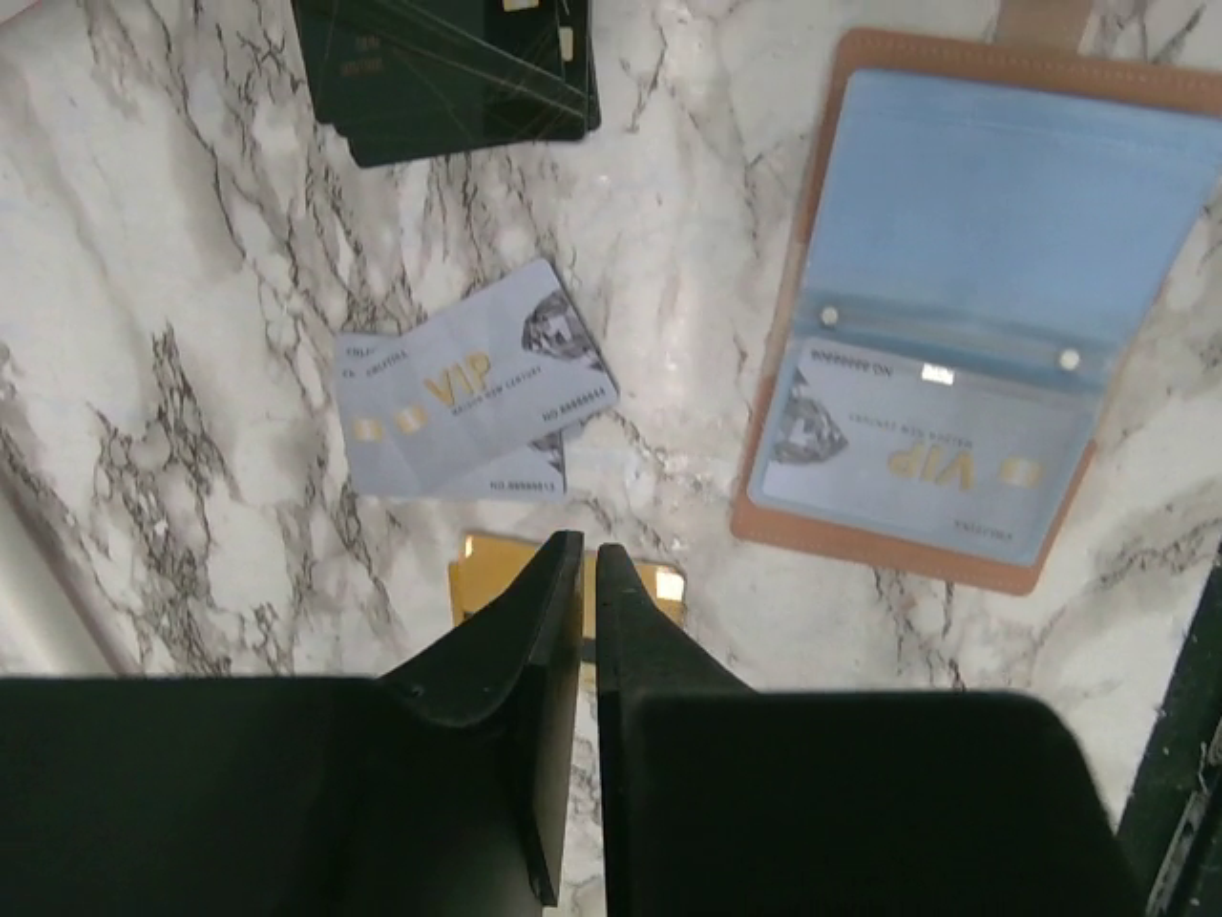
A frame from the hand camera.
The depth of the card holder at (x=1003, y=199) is 20 centimetres.
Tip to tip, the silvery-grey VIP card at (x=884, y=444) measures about 9 centimetres.
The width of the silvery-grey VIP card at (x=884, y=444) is 6 centimetres.
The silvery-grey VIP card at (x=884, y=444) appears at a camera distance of 23 centimetres.
